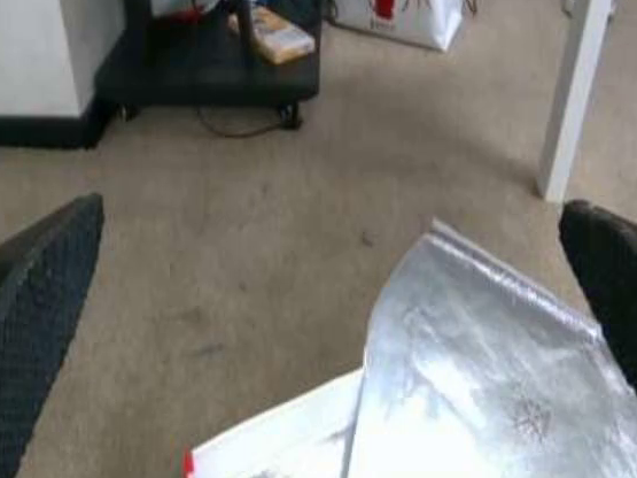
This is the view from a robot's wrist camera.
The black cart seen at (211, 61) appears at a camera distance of 40.5 inches.
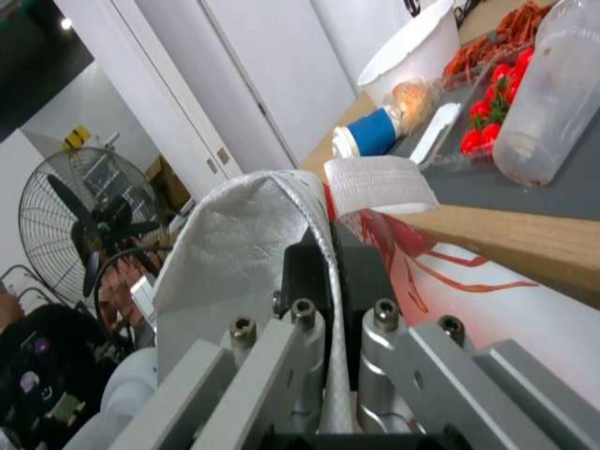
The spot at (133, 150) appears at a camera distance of 180.8 inches.
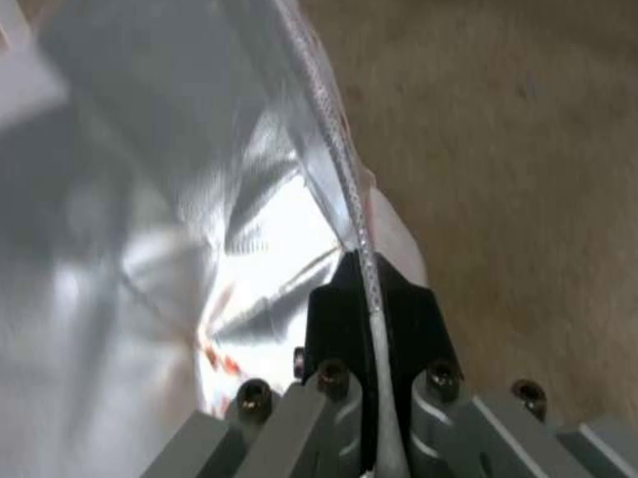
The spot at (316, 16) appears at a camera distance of 32.3 inches.
